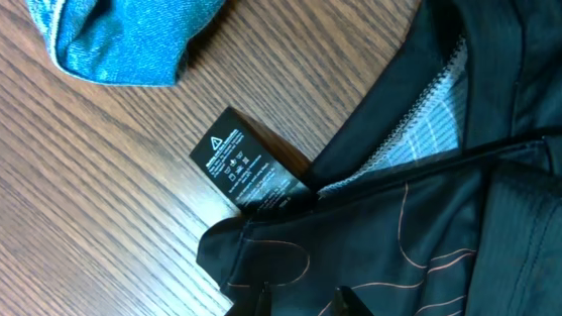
Operator: Actual length of the black tag, please.
Robot: 4.7 centimetres end to end.
Operator: distance from camera to the black tag?
Robot: Around 14.0 centimetres.
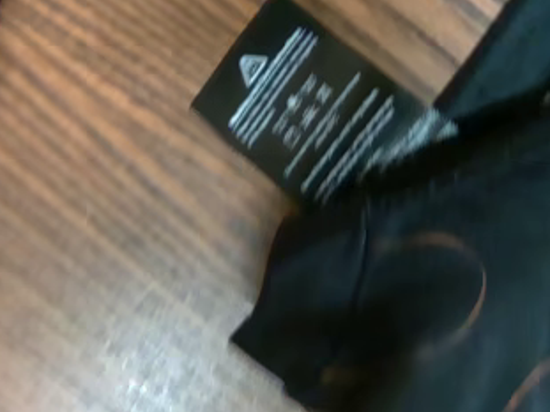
Operator: distance from camera to the black tag?
Robot: Around 11.7 centimetres.
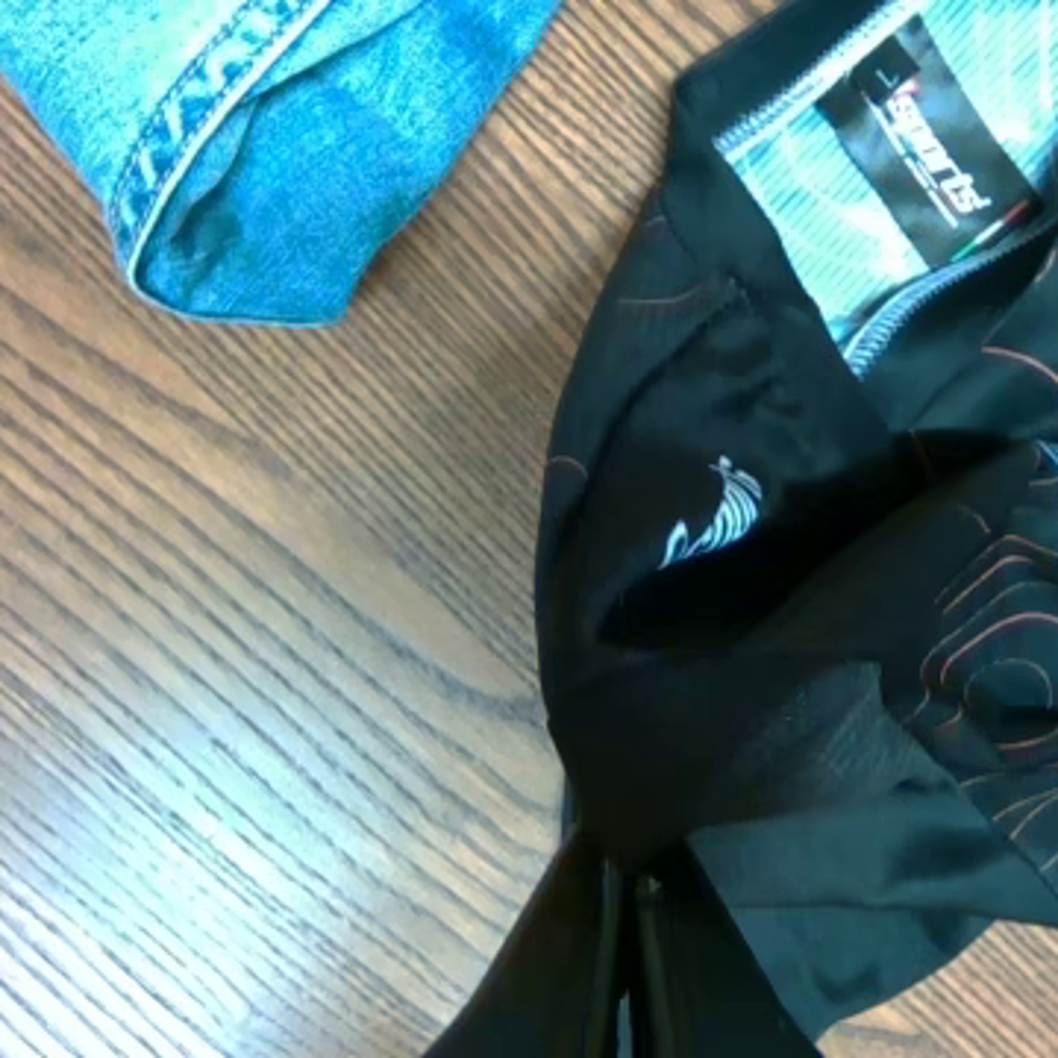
Operator: distance from camera to the black tag?
Robot: Around 21.9 centimetres.
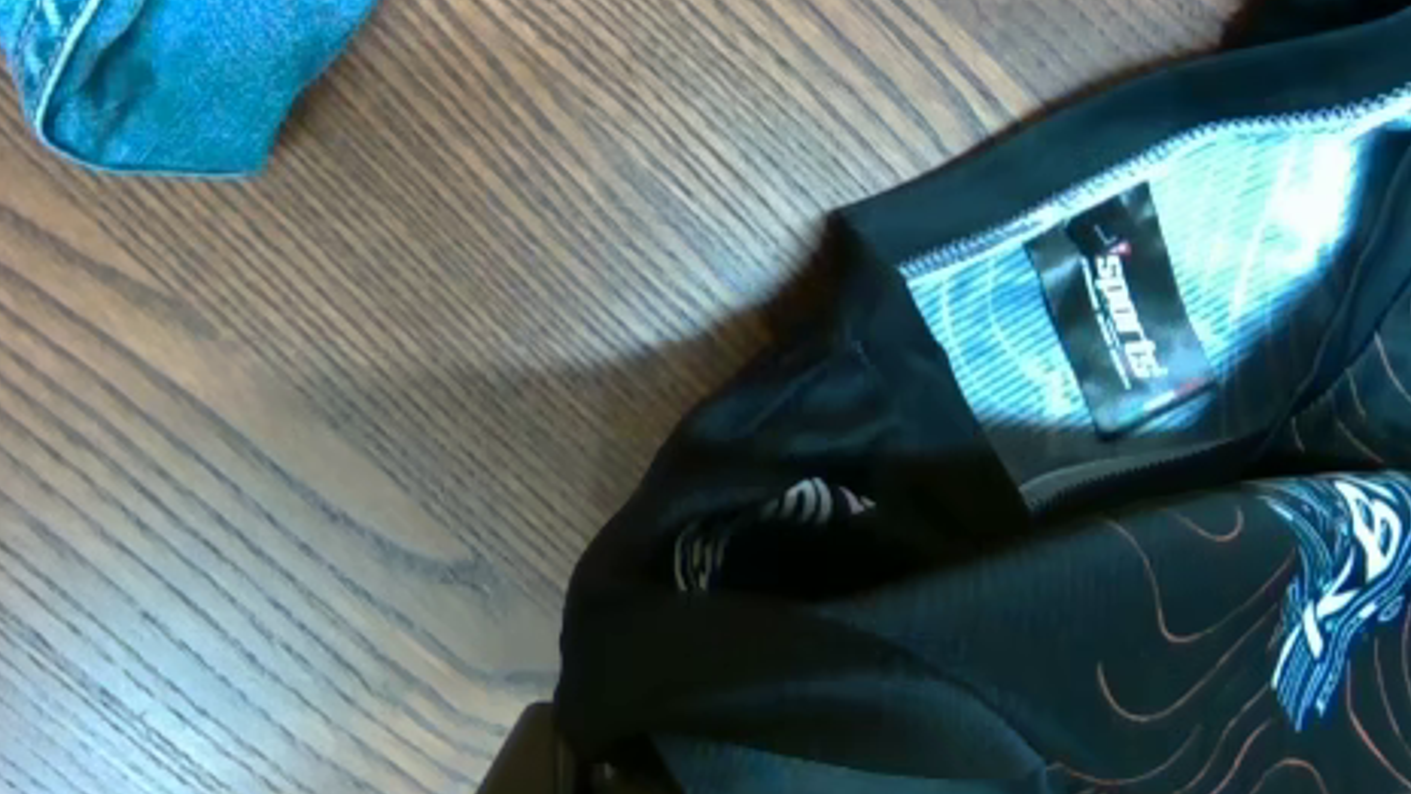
Operator: distance from camera to the black garment?
Robot: Around 23.0 centimetres.
